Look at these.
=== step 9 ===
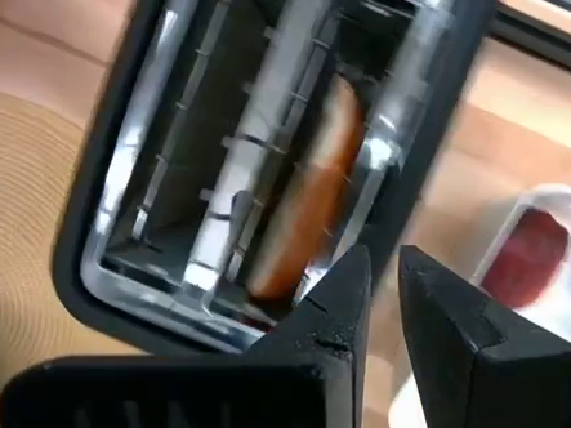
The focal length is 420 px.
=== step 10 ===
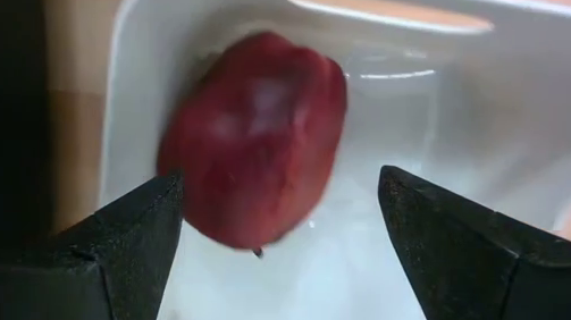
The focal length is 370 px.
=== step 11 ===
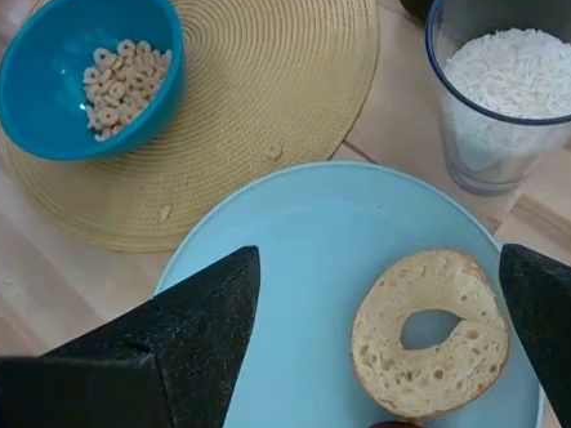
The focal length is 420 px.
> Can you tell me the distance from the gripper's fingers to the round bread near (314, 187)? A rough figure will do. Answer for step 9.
7 cm
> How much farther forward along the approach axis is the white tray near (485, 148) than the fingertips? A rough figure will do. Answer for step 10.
5 cm
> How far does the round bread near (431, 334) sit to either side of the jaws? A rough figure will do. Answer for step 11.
right by 4 cm
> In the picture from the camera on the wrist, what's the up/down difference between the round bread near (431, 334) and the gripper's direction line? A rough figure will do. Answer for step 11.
down by 12 cm
